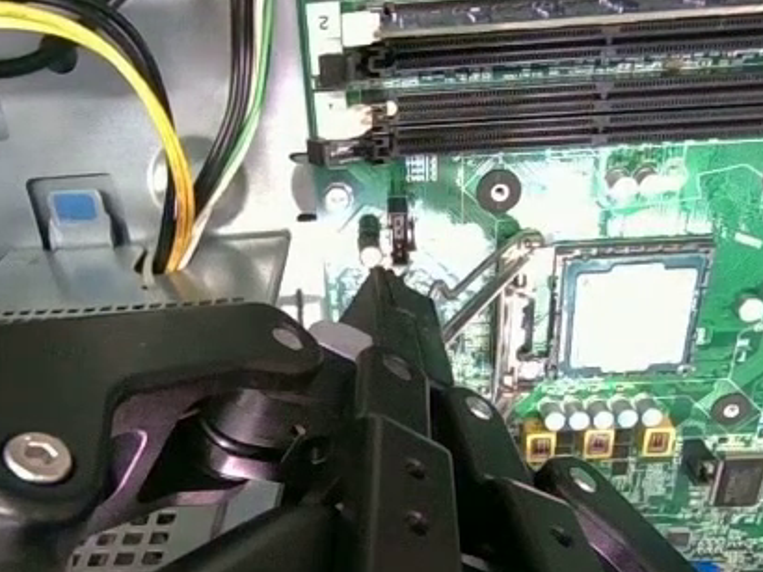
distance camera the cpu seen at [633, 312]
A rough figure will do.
I'd estimate 21 cm.
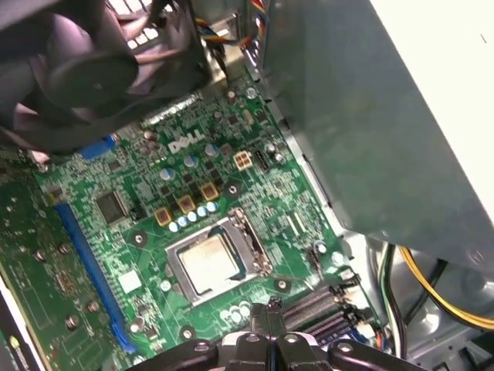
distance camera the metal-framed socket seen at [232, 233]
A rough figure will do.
I'd estimate 21 cm.
